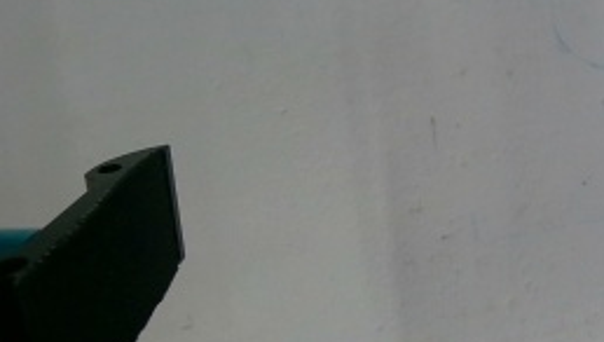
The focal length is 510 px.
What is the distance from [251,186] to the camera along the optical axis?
25.4 centimetres

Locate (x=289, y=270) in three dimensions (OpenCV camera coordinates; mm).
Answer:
(-6, 49, 262)

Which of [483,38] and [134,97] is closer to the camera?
[483,38]

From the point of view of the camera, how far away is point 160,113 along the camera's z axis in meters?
0.251

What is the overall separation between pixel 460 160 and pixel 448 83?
0.125 ft

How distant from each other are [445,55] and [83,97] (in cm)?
17.3

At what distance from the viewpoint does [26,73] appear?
0.253 meters

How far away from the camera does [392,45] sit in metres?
0.233

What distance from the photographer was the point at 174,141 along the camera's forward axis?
9.97 inches

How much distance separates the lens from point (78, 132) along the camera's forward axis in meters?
0.257

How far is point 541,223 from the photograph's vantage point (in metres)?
0.244

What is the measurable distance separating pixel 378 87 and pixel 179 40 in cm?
9.6

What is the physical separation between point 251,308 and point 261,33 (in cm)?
13.6

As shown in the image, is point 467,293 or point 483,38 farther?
point 467,293

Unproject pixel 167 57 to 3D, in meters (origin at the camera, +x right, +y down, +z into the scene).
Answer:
(-0.062, -0.054, 0.245)

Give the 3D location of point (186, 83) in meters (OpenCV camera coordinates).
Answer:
(-0.054, -0.042, 0.247)

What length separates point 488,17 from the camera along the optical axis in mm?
226

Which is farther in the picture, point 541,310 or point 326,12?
point 541,310

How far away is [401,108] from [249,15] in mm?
84

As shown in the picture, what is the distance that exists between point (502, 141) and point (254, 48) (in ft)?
0.417

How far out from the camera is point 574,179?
9.36 inches
